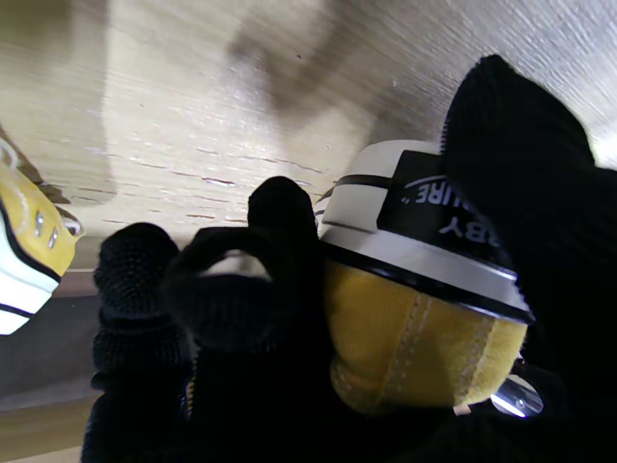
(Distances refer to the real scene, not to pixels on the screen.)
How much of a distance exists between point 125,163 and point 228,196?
6.6 centimetres

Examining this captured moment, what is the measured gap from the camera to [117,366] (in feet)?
0.31

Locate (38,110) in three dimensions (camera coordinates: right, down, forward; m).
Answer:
(-0.091, -0.041, 0.113)

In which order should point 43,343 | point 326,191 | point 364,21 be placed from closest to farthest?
1. point 364,21
2. point 326,191
3. point 43,343

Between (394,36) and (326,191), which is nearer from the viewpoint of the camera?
(394,36)

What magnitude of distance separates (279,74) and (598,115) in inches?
5.80

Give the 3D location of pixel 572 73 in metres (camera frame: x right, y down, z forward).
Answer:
(0.094, -0.056, 0.126)

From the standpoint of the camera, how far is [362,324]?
0.09 m

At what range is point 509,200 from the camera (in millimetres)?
63

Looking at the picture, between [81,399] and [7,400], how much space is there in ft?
0.24

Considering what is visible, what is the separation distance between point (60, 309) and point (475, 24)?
51.9 cm

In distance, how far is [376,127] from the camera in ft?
0.49

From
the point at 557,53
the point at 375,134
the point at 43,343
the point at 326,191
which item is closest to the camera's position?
the point at 557,53

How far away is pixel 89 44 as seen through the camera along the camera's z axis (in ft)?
0.29

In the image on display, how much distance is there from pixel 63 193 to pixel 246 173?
10.0cm

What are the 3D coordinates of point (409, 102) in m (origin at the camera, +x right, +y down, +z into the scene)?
(0.038, -0.049, 0.133)

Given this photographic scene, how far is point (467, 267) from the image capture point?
83mm

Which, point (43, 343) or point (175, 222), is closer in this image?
point (175, 222)

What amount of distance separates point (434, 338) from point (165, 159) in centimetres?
13.3

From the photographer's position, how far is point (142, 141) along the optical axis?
0.14 metres

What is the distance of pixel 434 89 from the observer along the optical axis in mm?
126

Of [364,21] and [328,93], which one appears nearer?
[364,21]

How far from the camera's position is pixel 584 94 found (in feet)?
0.46
